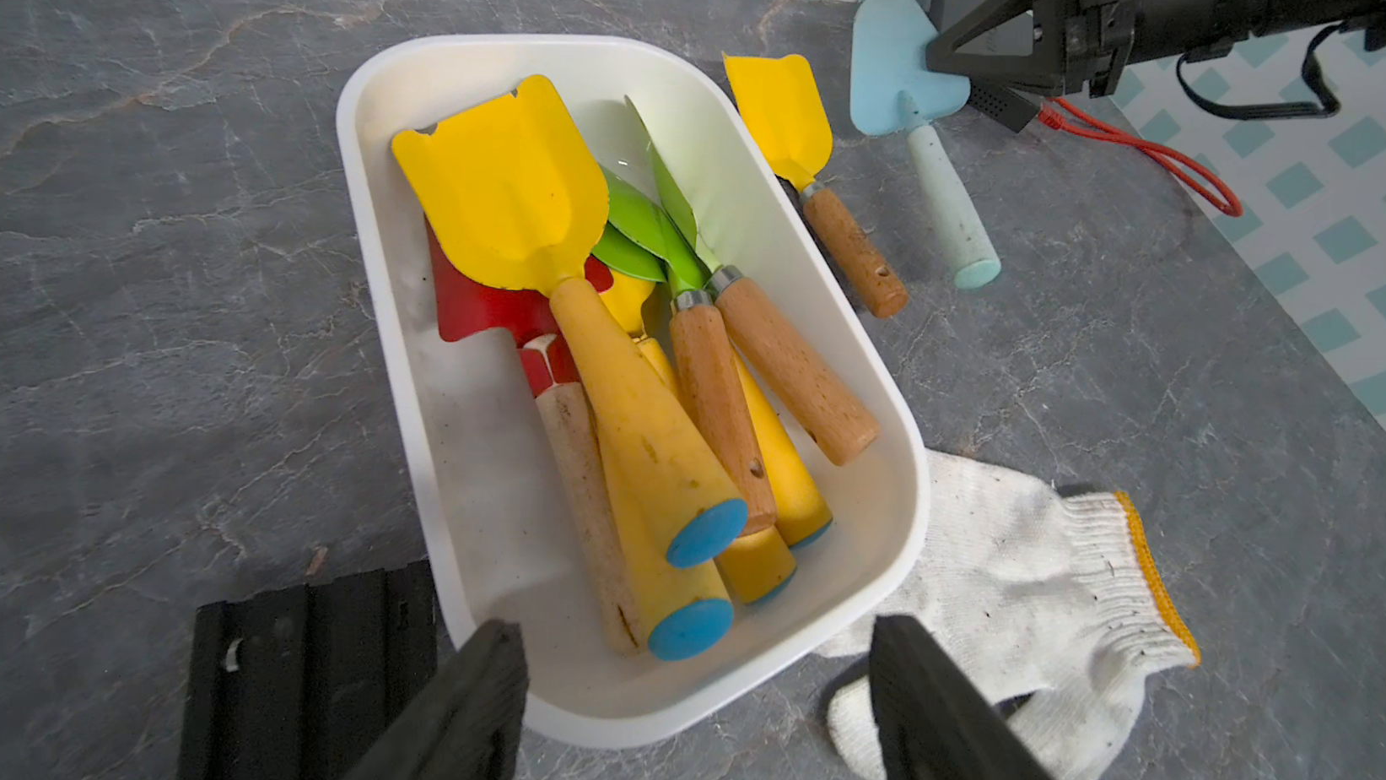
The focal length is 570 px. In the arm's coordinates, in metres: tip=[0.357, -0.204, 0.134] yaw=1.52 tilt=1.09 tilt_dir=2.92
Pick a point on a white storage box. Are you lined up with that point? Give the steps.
White storage box: at (487, 43)
Going straight down, the gripper lands at: (610, 684)
Error right in the image ≈ -0.072 m
Error up in the image ≈ 0.210 m
Image right, in the arm's axes = (cos(yaw), sin(yaw)) = (cos(1.52), sin(1.52)) = (0.051, 0.999)
Image up, in the arm's axes = (-sin(yaw), cos(yaw)) = (-0.999, 0.051)
Move = error right × image right + error up × image up = -0.072 × (0.051, 0.999) + 0.210 × (-0.999, 0.051) = (-0.213, -0.061) m
Goal = tip + move = (0.357, -0.204) + (-0.213, -0.061) = (0.144, -0.265) m
Length of the move = √((-0.213)² + (-0.061)²) = 0.222 m
Lined up (within 0.02 m)? 0.222 ≥ 0.02, so no
